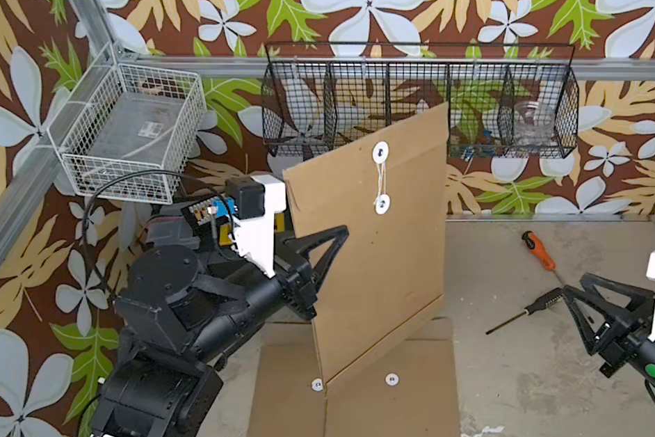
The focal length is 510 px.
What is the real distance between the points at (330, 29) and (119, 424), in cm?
75.1
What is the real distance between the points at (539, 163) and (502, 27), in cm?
33.8
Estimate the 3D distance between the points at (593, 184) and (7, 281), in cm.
112.0
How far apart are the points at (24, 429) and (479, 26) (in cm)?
96.2
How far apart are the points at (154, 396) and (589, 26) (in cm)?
90.0
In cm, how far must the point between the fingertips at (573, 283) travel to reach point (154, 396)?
44.8
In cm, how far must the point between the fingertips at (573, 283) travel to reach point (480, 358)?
44.9
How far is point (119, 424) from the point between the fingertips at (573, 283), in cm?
47.8
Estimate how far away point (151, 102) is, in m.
0.953
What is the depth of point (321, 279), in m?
0.546
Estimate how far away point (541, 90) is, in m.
0.973
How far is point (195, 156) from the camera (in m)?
1.129
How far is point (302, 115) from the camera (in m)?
1.010
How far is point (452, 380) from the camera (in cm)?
96.9
